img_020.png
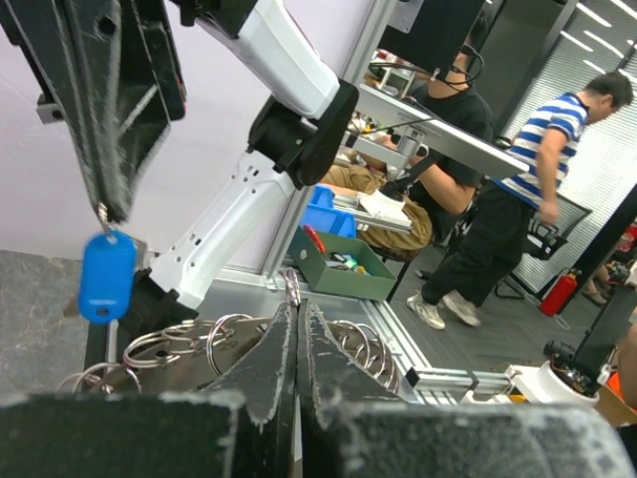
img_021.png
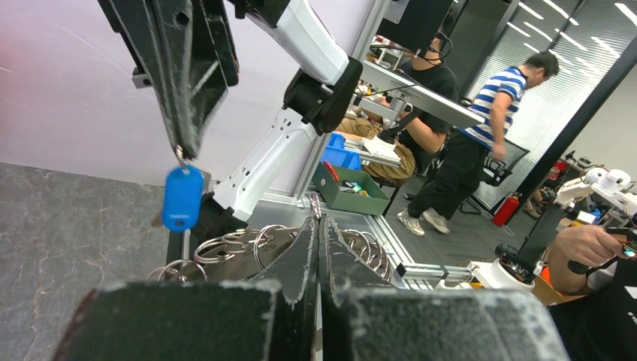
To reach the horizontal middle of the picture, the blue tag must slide right.
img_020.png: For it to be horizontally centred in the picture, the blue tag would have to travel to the right.
